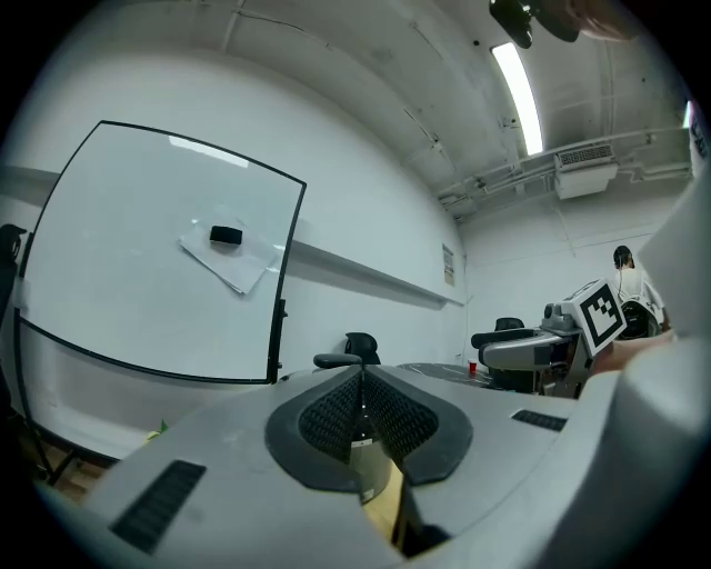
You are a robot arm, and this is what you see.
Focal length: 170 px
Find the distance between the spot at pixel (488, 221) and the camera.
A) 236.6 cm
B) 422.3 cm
A
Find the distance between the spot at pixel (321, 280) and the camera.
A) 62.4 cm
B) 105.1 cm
B
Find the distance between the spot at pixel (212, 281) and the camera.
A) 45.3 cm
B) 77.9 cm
A
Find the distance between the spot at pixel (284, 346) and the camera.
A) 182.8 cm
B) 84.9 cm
B
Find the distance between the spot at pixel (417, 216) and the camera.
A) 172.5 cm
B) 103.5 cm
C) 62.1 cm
A
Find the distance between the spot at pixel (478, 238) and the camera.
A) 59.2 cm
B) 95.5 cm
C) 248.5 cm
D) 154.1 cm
C
